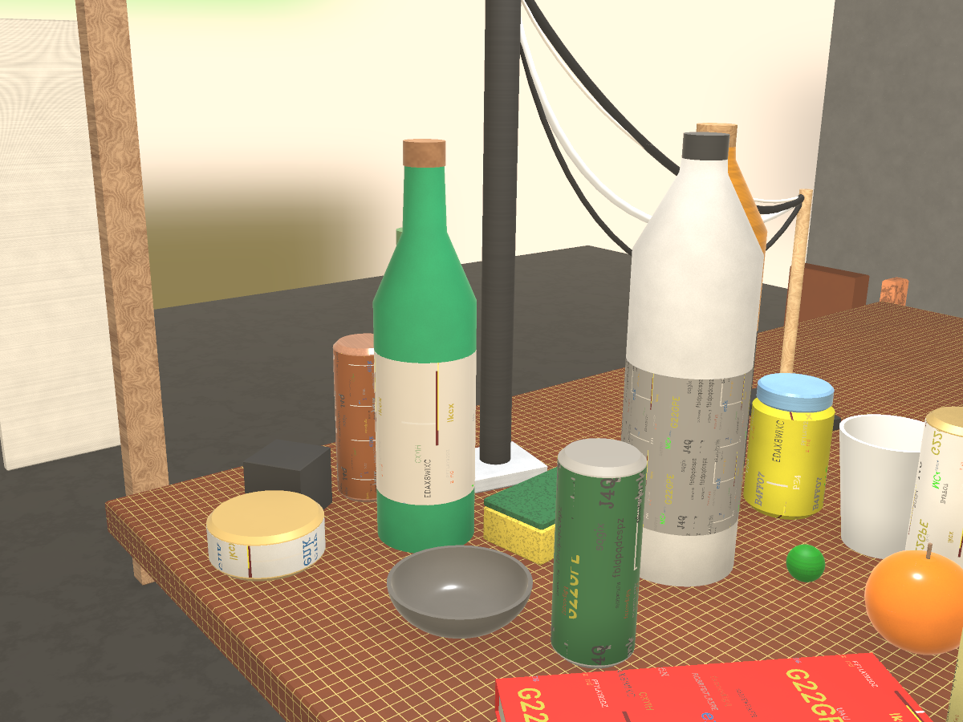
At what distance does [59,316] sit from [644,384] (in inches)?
112.23

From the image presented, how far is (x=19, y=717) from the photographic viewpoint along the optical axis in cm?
199.5

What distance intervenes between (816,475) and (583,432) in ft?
0.839

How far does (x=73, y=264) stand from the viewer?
312.0cm

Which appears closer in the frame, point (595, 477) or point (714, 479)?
point (595, 477)

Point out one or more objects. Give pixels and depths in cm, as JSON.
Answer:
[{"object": "bottle", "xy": [692, 366], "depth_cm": 65.6}]

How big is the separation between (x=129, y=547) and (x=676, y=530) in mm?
430

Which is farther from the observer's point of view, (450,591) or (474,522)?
(474,522)

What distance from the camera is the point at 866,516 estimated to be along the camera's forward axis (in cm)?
74.1

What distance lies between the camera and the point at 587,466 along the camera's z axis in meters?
0.572

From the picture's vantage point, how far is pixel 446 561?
2.279 ft

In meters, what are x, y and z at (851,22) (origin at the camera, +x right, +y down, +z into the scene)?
(1.342, -1.229, 3.599)

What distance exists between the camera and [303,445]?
81.4 centimetres

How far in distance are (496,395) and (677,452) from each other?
0.709 feet

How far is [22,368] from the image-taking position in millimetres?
3099

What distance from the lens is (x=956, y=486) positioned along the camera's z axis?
645 mm

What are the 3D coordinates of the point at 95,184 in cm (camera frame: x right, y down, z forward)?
(-86.3, -39.4, 222.3)

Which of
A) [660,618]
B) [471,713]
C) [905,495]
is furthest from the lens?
[905,495]
